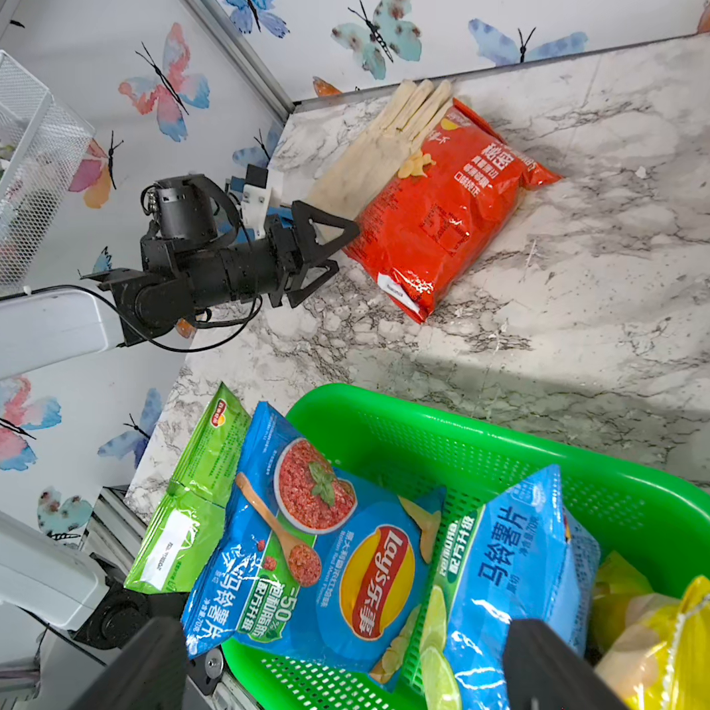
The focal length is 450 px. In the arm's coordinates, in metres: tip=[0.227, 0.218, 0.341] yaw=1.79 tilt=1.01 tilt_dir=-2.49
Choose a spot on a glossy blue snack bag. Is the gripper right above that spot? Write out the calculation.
Glossy blue snack bag: pixel (517, 565)
Spot straight below the gripper: (570, 619)
Offset right in the picture ≈ 0.008 m (measured parallel to the ground, though from here the point appears left of the landing spot)
Offset up in the picture ≈ 0.025 m
Picture right, in the arm's axes = (cos(yaw), sin(yaw)) = (cos(1.79), sin(1.79)) = (-0.217, 0.976)
Picture up, in the arm's axes = (-sin(yaw), cos(yaw)) = (-0.976, -0.217)
Move = offset right × picture right + offset up × picture up = 0.008 × (-0.217, 0.976) + 0.025 × (-0.976, -0.217) = (-0.026, 0.002) m
New position = tip + move = (0.227, 0.218) + (-0.026, 0.002) = (0.201, 0.220) m
Distance to move = √((-0.026)² + 0.002²) = 0.026 m
Lined up (within 0.02 m)? 0.026 ≥ 0.02, so no
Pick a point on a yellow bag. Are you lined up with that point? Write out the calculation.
Yellow bag: pixel (677, 667)
Spot straight below the gripper: (570, 619)
Offset right in the picture ≈ 0.061 m
Offset up in the picture ≈ -0.010 m
Picture right, in the arm's axes = (cos(yaw), sin(yaw)) = (cos(1.79), sin(1.79)) = (-0.217, 0.976)
Picture up, in the arm's axes = (-sin(yaw), cos(yaw)) = (-0.976, -0.217)
Move = offset right × picture right + offset up × picture up = 0.061 × (-0.217, 0.976) + (-0.010) × (-0.976, -0.217) = (-0.003, 0.062) m
New position = tip + move = (0.227, 0.218) + (-0.003, 0.062) = (0.224, 0.280) m
Distance to move = √((-0.003)² + 0.062²) = 0.062 m
Lined up (within 0.02 m)? 0.062 ≥ 0.02, so no
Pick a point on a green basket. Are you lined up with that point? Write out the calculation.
Green basket: pixel (672, 507)
Spot straight below the gripper: (570, 619)
Offset right in the picture ≈ 0.079 m
Offset up in the picture ≈ 0.060 m
Picture right, in the arm's axes = (cos(yaw), sin(yaw)) = (cos(1.79), sin(1.79)) = (-0.217, 0.976)
Picture up, in the arm's axes = (-sin(yaw), cos(yaw)) = (-0.976, -0.217)
Move = offset right × picture right + offset up × picture up = 0.079 × (-0.217, 0.976) + 0.060 × (-0.976, -0.217) = (-0.076, 0.064) m
New position = tip + move = (0.227, 0.218) + (-0.076, 0.064) = (0.151, 0.282) m
Distance to move = √((-0.076)² + 0.064²) = 0.099 m
Lined up (within 0.02 m)? 0.099 ≥ 0.02, so no
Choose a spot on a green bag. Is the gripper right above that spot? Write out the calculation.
Green bag: pixel (186, 526)
Spot straight below the gripper: (570, 619)
Offset right in the picture ≈ -0.238 m
Offset up in the picture ≈ 0.059 m
Picture right, in the arm's axes = (cos(yaw), sin(yaw)) = (cos(1.79), sin(1.79)) = (-0.217, 0.976)
Picture up, in the arm's axes = (-sin(yaw), cos(yaw)) = (-0.976, -0.217)
Move = offset right × picture right + offset up × picture up = -0.238 × (-0.217, 0.976) + 0.059 × (-0.976, -0.217) = (-0.006, -0.245) m
New position = tip + move = (0.227, 0.218) + (-0.006, -0.245) = (0.221, -0.027) m
Distance to move = √((-0.006)² + (-0.245)²) = 0.245 m
Lined up (within 0.02 m)? 0.245 ≥ 0.02, so no
